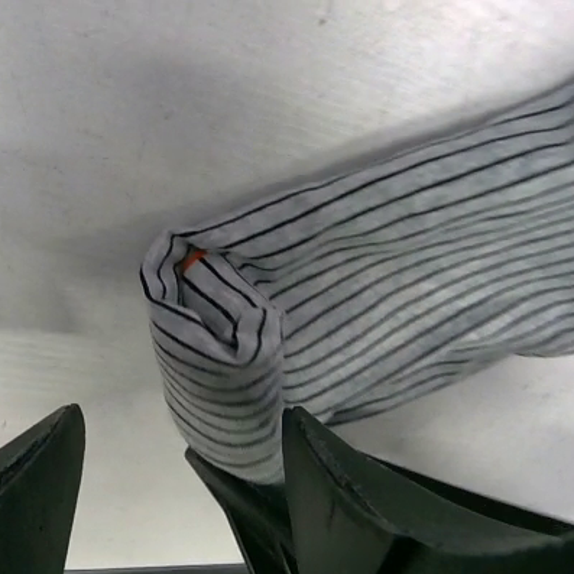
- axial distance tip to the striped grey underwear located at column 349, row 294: 4.3 centimeters
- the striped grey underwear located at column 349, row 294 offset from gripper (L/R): right by 4.9 centimeters
